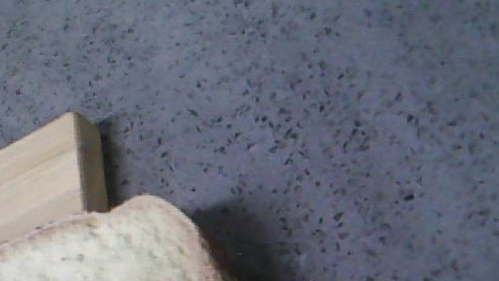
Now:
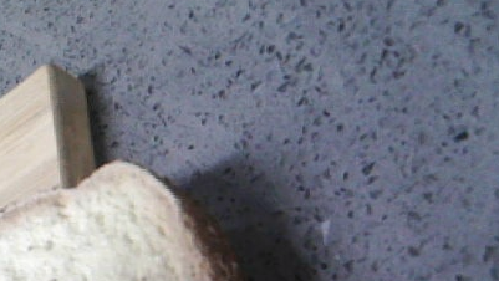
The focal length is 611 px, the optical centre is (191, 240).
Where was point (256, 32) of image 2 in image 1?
[253, 105]
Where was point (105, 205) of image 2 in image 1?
[133, 228]
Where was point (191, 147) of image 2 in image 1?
[193, 189]
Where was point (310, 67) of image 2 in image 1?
[296, 136]
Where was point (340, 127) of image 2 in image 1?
[318, 183]
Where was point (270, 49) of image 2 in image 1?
[264, 119]
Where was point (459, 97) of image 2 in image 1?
[409, 169]
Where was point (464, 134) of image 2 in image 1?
[411, 196]
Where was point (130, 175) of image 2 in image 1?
[156, 206]
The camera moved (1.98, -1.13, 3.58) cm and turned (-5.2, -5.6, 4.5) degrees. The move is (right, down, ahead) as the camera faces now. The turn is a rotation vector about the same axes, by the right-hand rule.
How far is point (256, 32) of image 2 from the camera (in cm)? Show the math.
In image 1: (253, 105)
Lens distortion: small
Without the rotation = (253, 105) rotated by (5.2, 5.6, -4.5) degrees = (303, 36)
Shift in x = 303 - 256 = 47 px
Pixels from centre = 303 - 191 = 112 px
Depth = (focal length * move right - pixels from centre * move ahead) / shift = (611 * 1.98 - 112 * 3.58) / 47 = (1209.78 - 400.96) / 47 = 808.82 / 47 = 17.2 cm
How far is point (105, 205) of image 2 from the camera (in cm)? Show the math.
In image 1: (133, 228)
Lens distortion: small
Without the rotation = (133, 228) rotated by (5.2, 5.6, -4.5) degrees = (190, 175)
Shift in x = 190 - 105 = 85 px
Pixels from centre = 190 - 191 = -1 px
Depth = (focal length * move right - pixels from centre * move ahead) / shift = (611 * 1.98 - (-1) * 3.58) / 85 = (1209.78 - (-3.58)) / 85 = 1213.36 / 85 = 14.3 cm
